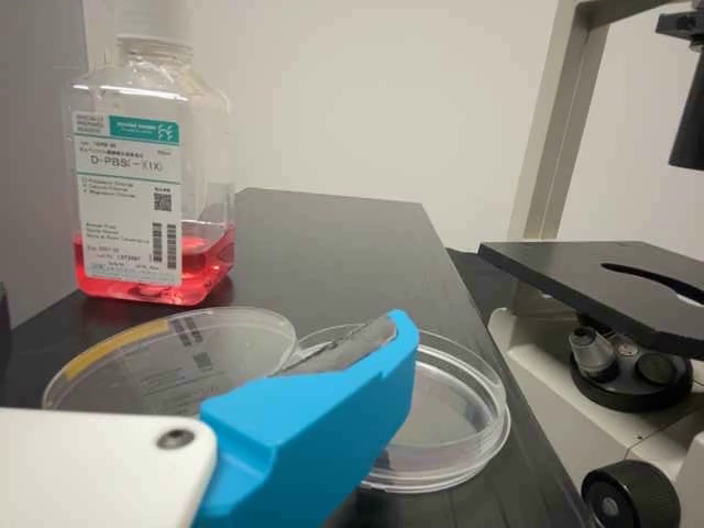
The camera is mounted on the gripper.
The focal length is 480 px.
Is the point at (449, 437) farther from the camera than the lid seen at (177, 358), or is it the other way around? lid seen at (177, 358)
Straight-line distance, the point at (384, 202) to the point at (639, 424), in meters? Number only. 0.413
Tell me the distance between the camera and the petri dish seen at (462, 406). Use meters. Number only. 0.198
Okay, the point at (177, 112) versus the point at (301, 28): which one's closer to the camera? point at (177, 112)
